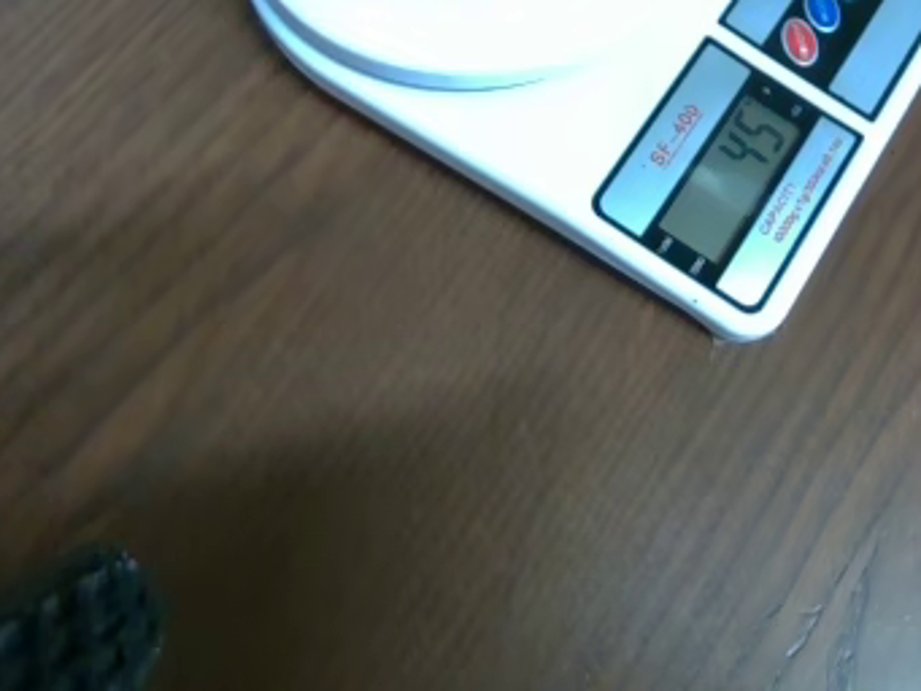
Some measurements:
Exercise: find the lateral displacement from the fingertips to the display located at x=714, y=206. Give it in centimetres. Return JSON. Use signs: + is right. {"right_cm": 4.0}
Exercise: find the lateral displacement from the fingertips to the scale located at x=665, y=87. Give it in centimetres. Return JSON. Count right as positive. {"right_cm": 2.7}
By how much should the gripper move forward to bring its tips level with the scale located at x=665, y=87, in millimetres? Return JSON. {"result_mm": 184}
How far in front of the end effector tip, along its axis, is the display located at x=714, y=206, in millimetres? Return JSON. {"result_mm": 161}
